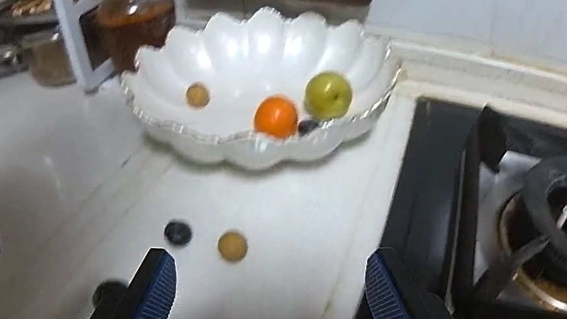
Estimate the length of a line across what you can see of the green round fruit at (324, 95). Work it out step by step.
Real size ≈ 4.7 cm
Opposite edges: (304, 95), (352, 95)
Size in the image = 352 - 304 = 48 px
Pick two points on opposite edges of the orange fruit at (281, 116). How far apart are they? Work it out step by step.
Real size ≈ 3.8 cm
Opposite edges: (255, 116), (297, 116)
Size in the image = 297 - 255 = 42 px
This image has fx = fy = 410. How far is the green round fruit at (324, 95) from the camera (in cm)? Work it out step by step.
Depth = focal length × real size / size in the image = 410 × 4.7 / 48 = 40.1 cm
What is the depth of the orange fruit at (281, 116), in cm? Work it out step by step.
Depth = focal length × real size / size in the image = 410 × 3.8 / 42 = 37.1 cm
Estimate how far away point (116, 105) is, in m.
0.488
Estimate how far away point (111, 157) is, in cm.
40.1
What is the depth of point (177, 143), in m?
0.334
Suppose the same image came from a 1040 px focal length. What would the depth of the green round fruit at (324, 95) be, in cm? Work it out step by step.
Depth = focal length × real size / size in the image = 1040 × 4.7 / 48 = 101.8 cm
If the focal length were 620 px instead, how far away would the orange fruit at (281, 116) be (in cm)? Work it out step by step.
Depth = focal length × real size / size in the image = 620 × 3.8 / 42 = 56.1 cm
